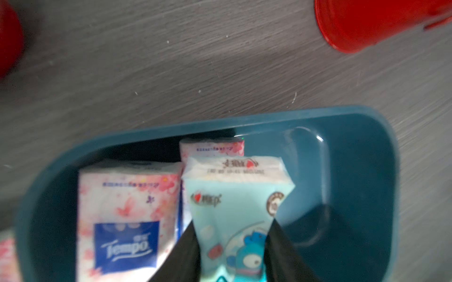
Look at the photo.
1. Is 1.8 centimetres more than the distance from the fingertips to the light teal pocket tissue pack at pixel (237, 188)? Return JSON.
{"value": false}
